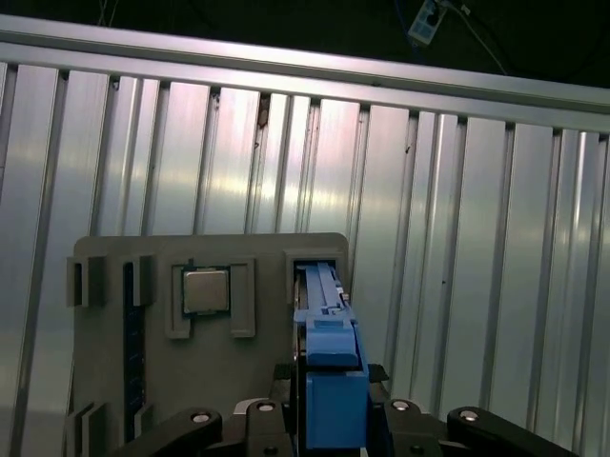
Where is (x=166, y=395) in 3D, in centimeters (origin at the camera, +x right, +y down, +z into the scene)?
(-10.3, 12.3, 28.2)

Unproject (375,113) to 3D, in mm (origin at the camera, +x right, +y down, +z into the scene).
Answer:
(58, -95, 302)

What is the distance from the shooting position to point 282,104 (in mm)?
300

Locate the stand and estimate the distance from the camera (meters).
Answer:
[115,257], 0.283 meters

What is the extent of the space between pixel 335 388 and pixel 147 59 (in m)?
0.290

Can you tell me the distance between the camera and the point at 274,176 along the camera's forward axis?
298 millimetres

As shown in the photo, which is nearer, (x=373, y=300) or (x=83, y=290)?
(x=83, y=290)

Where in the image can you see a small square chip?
(205, 291)

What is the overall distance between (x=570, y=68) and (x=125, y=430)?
58.82 inches

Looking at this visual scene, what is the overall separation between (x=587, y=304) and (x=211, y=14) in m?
1.227

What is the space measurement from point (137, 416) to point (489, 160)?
328 mm

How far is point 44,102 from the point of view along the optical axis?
0.965 feet

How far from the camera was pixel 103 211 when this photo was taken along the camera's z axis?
0.965 feet

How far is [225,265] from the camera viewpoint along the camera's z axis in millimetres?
285

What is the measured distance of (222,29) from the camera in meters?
1.150

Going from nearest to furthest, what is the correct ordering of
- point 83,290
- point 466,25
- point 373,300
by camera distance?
point 83,290 < point 373,300 < point 466,25

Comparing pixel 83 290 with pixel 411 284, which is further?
pixel 411 284

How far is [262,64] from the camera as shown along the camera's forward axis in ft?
0.984

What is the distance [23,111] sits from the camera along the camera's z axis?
0.293 m
